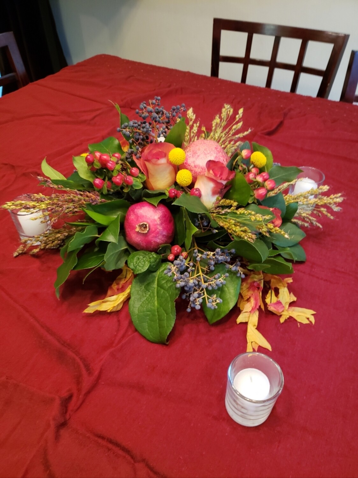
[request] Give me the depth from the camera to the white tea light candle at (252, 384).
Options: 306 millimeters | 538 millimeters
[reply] 538 millimeters
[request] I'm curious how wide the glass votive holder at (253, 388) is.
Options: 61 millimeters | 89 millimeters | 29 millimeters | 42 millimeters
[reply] 61 millimeters
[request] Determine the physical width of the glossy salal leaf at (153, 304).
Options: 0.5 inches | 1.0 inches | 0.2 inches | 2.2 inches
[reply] 2.2 inches
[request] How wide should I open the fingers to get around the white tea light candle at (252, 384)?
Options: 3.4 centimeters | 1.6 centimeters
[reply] 3.4 centimeters
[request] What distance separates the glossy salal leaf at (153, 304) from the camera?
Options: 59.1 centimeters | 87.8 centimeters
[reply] 59.1 centimeters
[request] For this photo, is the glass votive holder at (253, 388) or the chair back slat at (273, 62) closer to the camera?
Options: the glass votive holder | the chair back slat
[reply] the glass votive holder
